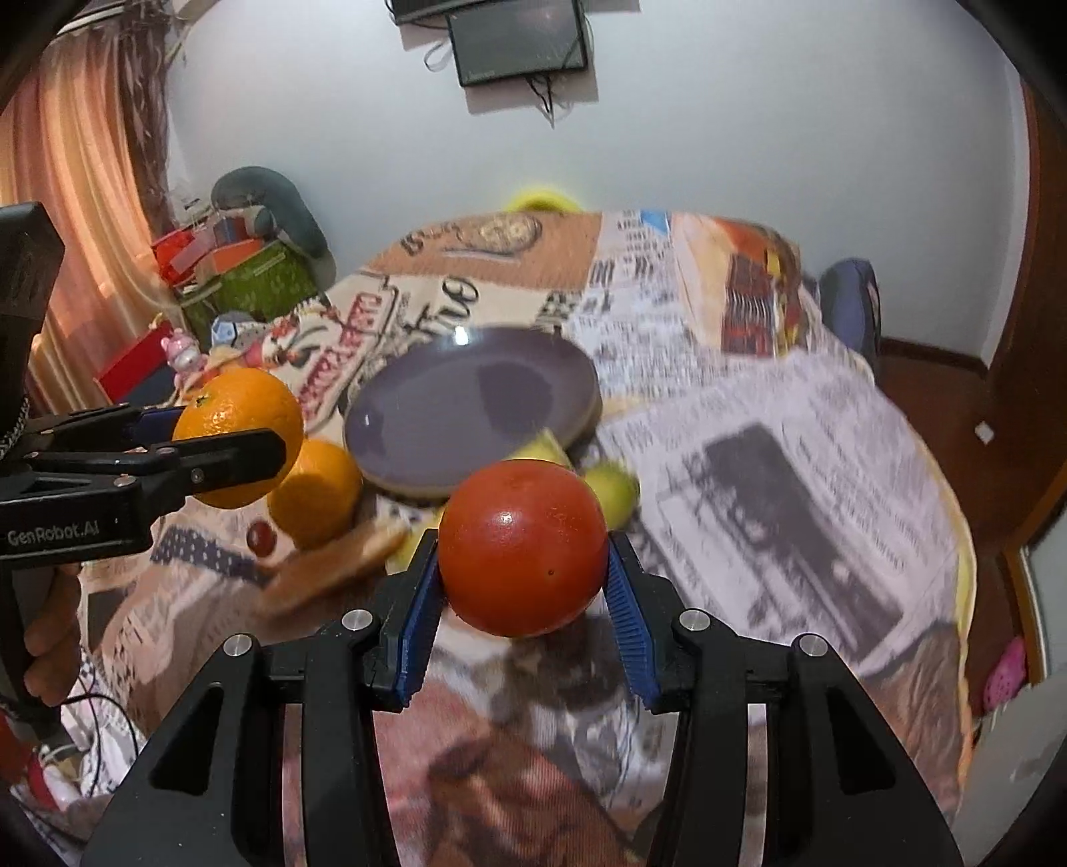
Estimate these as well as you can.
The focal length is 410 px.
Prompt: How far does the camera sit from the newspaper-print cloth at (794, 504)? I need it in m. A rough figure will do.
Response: 0.21 meters

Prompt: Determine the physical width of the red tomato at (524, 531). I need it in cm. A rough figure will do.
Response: 4 centimeters

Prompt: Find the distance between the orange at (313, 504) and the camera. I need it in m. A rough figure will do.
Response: 0.21 meters

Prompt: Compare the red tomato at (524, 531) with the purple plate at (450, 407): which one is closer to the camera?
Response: the red tomato

